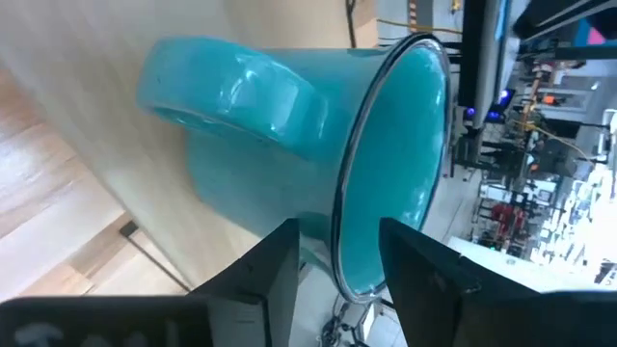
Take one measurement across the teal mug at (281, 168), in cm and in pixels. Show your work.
True size ≈ 13.6 cm
Edge pixels: (189, 170), (439, 167)
Apparent size = √((439 - 189)² + (170 - 167)²) = 250 px
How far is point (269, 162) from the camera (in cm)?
11.5
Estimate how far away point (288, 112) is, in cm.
9.6
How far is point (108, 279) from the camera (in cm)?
28.7
